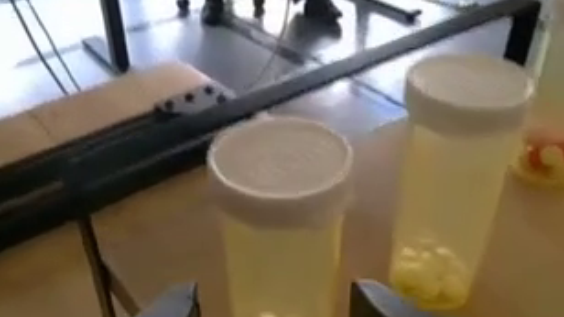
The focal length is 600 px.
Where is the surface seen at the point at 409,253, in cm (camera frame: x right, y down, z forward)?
(3.4, 2.6, 16.5)

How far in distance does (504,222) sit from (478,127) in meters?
0.057

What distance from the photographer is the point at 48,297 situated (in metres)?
0.352

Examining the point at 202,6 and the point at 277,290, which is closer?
the point at 277,290

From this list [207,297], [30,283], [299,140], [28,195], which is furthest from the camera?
[28,195]

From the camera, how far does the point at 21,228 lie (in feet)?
1.292

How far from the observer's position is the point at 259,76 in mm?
2435

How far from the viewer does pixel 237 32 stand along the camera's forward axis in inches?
110.70

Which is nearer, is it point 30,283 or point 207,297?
point 207,297

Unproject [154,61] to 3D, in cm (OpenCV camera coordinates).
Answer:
(-55.4, -41.6, 255.7)

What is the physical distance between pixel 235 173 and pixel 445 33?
149 millimetres

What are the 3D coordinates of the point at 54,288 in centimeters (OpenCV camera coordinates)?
(-14.4, 8.2, 35.8)

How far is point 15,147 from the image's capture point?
485 mm

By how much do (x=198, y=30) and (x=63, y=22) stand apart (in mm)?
710

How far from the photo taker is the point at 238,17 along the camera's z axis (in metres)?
2.952

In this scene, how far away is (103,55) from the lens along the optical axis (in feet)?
8.466

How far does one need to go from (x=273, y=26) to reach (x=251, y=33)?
0.121 m

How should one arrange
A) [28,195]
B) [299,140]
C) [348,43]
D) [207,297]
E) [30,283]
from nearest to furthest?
[299,140]
[207,297]
[30,283]
[28,195]
[348,43]

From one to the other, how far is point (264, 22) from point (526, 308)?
2811 millimetres

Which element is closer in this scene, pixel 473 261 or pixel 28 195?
pixel 473 261

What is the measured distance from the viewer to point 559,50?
0.599 feet

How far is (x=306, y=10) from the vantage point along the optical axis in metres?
2.936
